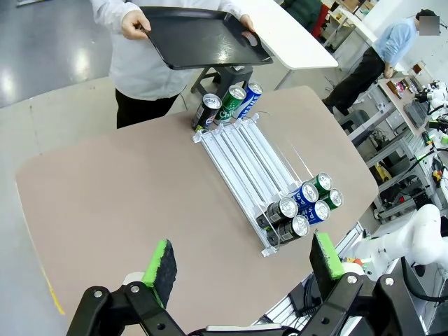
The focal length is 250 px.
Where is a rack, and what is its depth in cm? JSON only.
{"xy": [259, 175], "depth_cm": 73.4}
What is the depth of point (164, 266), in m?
0.117
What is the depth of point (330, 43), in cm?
337.8
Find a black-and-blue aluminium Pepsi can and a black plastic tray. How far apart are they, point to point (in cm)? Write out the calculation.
Black-and-blue aluminium Pepsi can: at (305, 195), depth ≈ 59.0 cm
Black plastic tray: at (192, 38), depth ≈ 65.0 cm
Gap across the image ≈ 52.1 cm
Depth gap = 65.0 - 59.0 = 6.0 cm
Total distance = √(gap across the image² + depth gap²) = √(52.1² + 6.0²) = 52.4 cm
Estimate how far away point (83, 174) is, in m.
0.535
